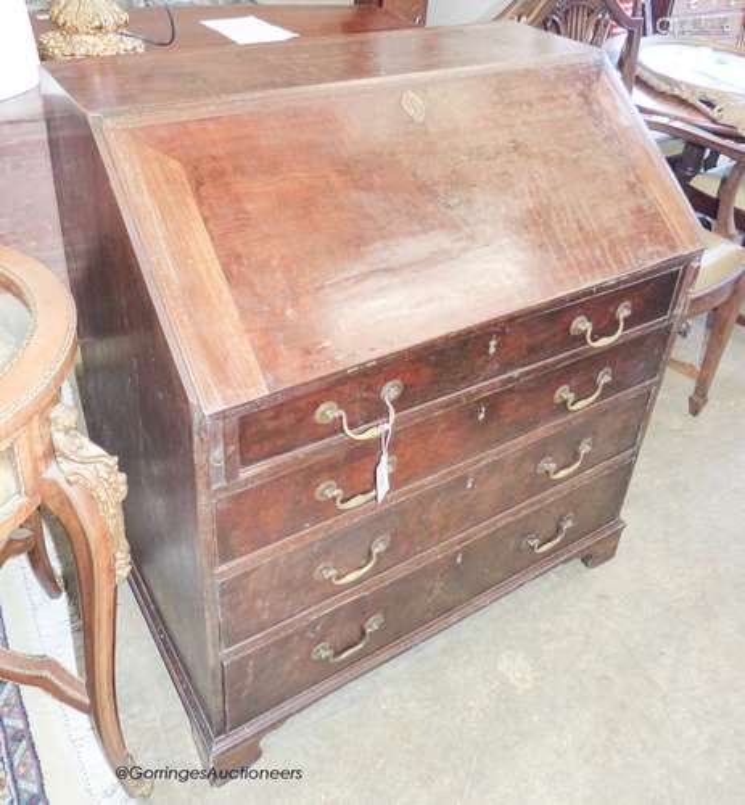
Operator: What distance is the bureau side panel near column 137, row 412 from the camera at? Answer in a sentence.
Robot: It's about 1.81 meters away.
Operator: the depth at the gilt gesso ornament near column 94, row 478? Answer in a sentence.
Robot: It's roughly 1.61 meters from the lens.
Operator: From end to end, how long is the bureau sloping lid near column 382, row 198? Tell me briefly.
Robot: Maybe 0.78 meters.
Operator: What's the span of the bureau side panel near column 137, row 412 along its longest direction? Tell me briefly.
Robot: About 1.00 meters.
